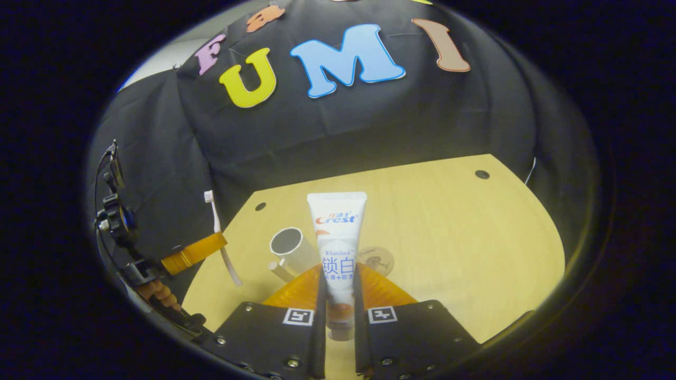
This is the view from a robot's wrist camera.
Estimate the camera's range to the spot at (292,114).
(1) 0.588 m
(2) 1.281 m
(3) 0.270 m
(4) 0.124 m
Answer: 1
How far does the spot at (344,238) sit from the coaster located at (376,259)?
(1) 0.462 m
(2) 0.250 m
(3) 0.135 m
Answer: 2
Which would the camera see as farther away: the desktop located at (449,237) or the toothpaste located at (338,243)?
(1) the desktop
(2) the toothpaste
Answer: 1
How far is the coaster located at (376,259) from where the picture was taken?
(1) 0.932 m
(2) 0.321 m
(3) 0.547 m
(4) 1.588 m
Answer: 2
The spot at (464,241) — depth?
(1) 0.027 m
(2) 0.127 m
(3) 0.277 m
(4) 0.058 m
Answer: 3
